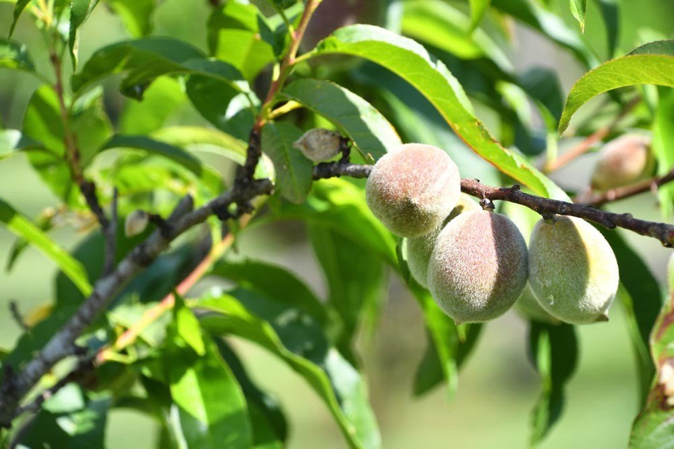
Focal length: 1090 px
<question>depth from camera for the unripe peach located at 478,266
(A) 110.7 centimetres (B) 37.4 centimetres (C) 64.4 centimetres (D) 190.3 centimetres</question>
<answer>(B) 37.4 centimetres</answer>
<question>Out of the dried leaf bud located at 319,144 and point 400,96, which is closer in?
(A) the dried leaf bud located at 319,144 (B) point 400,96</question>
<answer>(A) the dried leaf bud located at 319,144</answer>
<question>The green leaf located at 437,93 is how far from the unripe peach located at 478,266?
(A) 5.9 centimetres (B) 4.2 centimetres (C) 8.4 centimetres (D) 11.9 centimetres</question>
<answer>(C) 8.4 centimetres</answer>
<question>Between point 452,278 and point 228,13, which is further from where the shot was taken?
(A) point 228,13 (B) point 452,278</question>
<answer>(A) point 228,13</answer>
